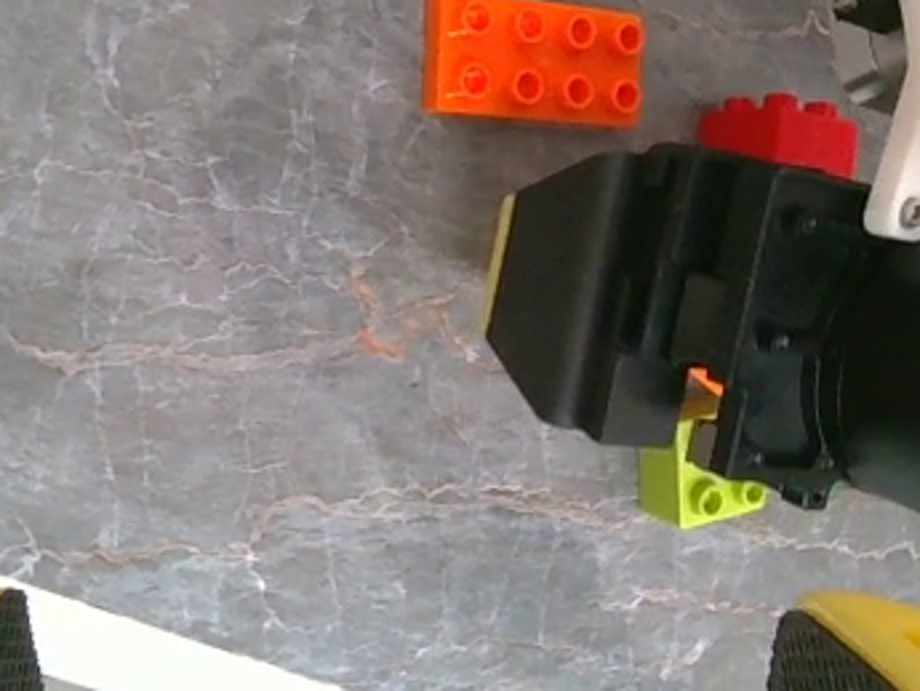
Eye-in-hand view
**Question:** Could you check if the lime green brick seen at (684, 494) is to the left or right of the orange brick seen at (505, 54) in this image?
(1) left
(2) right
**Answer:** 2

**Question:** In the photo, compared with the orange brick seen at (505, 54), is the lime green brick seen at (684, 494) down or up?
(1) down
(2) up
**Answer:** 1

